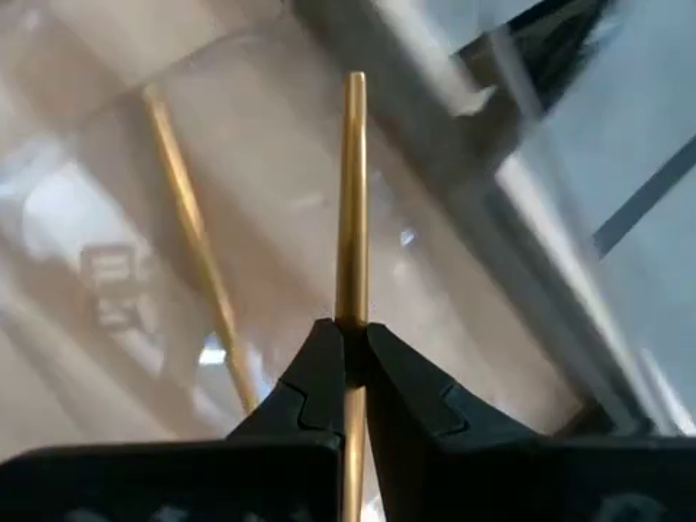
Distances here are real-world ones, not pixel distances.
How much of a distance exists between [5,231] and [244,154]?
88 millimetres

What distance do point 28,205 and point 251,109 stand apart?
8.6 centimetres

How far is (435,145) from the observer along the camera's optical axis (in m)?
0.18

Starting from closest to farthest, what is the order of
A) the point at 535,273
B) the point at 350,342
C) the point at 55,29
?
1. the point at 350,342
2. the point at 55,29
3. the point at 535,273

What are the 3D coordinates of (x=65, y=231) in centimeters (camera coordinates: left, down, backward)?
(10.0, -1.1, -15.9)

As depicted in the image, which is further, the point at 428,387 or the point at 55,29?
the point at 55,29

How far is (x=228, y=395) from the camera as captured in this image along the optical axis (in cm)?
18.4

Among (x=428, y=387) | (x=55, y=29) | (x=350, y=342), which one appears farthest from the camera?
(x=55, y=29)

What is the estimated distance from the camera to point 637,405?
0.738 ft

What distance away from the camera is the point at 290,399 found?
6.8 cm

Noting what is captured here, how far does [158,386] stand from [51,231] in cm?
6.9

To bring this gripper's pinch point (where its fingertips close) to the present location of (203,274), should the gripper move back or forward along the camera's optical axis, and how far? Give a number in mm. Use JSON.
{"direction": "forward", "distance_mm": 66}

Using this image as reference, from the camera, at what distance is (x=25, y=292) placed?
15.7cm

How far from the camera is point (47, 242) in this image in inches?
6.22

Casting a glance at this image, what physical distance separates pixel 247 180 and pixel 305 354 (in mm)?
108

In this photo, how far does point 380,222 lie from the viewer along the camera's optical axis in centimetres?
19.5

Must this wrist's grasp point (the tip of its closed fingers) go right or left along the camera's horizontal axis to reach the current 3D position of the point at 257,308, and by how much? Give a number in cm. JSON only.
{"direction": "left", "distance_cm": 3.9}

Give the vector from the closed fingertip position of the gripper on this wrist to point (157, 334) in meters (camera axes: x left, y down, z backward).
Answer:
(0.076, 0.010, -0.063)

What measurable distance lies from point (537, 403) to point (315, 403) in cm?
19.2

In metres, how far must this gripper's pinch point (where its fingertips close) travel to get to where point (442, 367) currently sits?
0.11

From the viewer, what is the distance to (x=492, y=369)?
21.8 centimetres

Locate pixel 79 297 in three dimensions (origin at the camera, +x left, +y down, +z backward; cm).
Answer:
(9.7, 1.3, -16.3)

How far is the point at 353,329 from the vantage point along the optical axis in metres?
0.10

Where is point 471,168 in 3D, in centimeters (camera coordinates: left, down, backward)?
(-4.6, -3.5, -18.0)

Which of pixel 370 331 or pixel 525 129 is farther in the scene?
pixel 525 129

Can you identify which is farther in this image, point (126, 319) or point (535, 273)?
point (535, 273)
